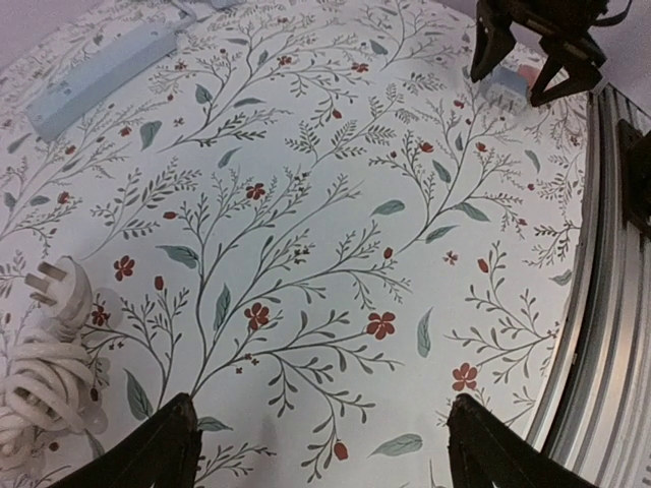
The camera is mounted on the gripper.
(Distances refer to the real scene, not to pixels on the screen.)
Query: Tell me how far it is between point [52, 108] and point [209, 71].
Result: About 156 mm.
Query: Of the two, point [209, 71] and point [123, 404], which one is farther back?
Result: Point [209, 71].
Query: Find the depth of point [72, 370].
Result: About 143 mm.
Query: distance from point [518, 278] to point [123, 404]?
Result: About 273 mm.
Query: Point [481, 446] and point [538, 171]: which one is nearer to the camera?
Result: Point [481, 446].
